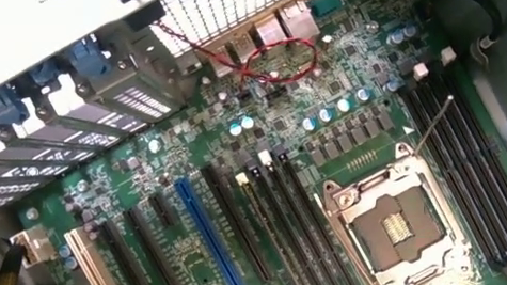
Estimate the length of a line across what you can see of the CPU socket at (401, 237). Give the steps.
Actual span ≈ 8.2 cm
Edge pixels: (370, 176), (425, 282)
Apparent span = √((425 - 370)² + (282 - 176)²) = 119 px
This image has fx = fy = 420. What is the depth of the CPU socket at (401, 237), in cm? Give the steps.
Distance = focal length × actual span / apparent span = 420 × 8.2 / 119 = 28.9 cm
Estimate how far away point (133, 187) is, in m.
0.29
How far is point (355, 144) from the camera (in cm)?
28.4
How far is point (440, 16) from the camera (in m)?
0.28
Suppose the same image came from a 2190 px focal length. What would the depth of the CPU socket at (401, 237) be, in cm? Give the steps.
Distance = focal length × actual span / apparent span = 2190 × 8.2 / 119 = 150.9 cm
